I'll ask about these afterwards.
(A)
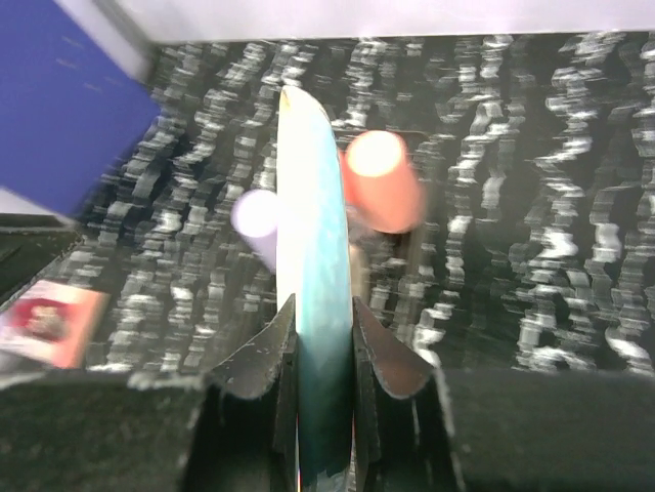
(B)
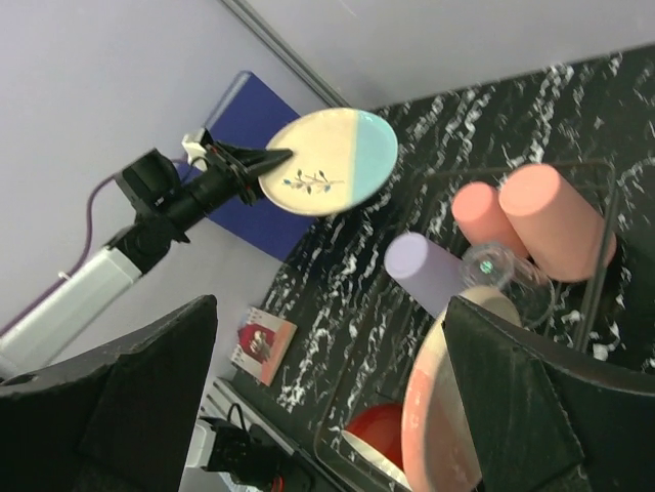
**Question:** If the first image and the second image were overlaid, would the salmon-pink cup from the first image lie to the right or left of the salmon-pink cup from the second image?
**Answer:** left

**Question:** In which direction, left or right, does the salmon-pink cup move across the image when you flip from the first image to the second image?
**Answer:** right

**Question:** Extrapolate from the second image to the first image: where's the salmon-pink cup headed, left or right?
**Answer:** left

